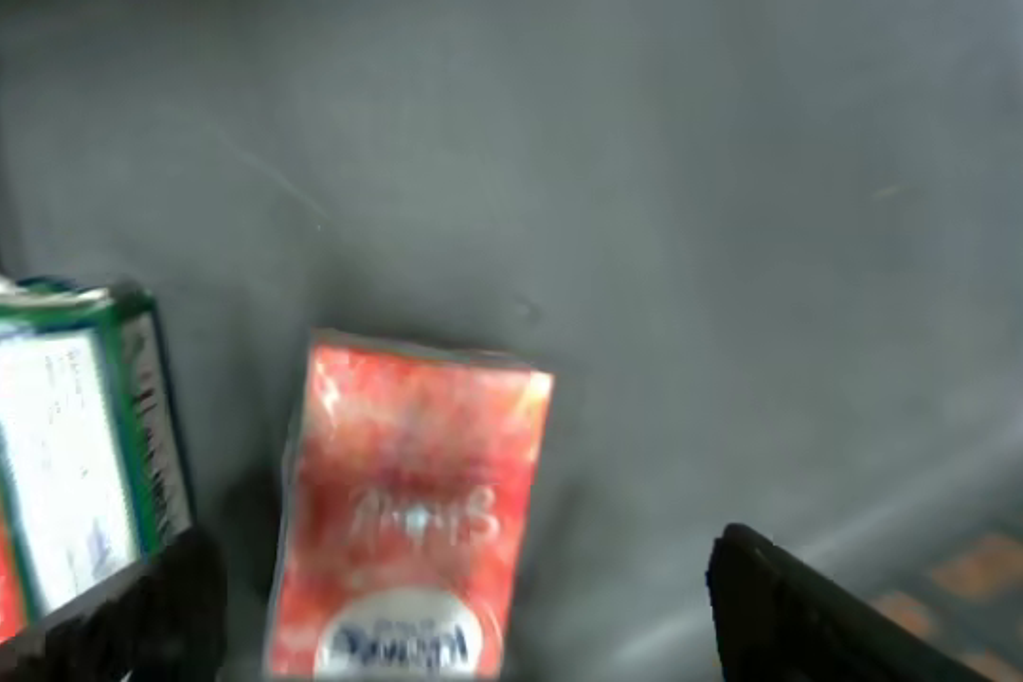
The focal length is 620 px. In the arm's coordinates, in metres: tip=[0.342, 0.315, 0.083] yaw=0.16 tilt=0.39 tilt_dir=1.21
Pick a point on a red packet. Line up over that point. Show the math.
Red packet: at (404, 512)
Going straight down, the gripper lands at: (443, 506)
Error right in the image ≈ -0.007 m
Error up in the image ≈ -0.001 m
Image right, in the arm's axes = (cos(yaw), sin(yaw)) = (cos(0.16), sin(0.16)) = (0.987, 0.159)
Image up, in the arm's axes = (-sin(yaw), cos(yaw)) = (-0.159, 0.987)
Move = error right · image right + error up · image up = -0.007 · (0.987, 0.159) + (-0.001) · (-0.159, 0.987) = (-0.007, -0.002) m
Target = tip + move = (0.342, 0.315) + (-0.007, -0.002) = (0.335, 0.313) m
Distance to move = √((-0.007)² + (-0.002)²) = 0.007 m
Lined up before the move (within 0.02 m)? 0.007 < 0.02, so yes
